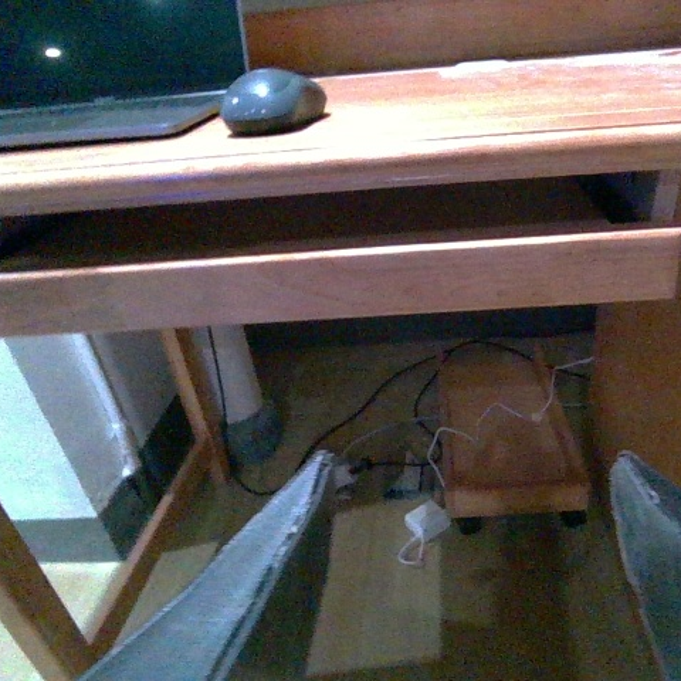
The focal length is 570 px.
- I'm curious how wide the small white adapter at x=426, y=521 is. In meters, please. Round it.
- 0.07 m
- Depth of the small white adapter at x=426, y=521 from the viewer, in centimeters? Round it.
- 101 cm
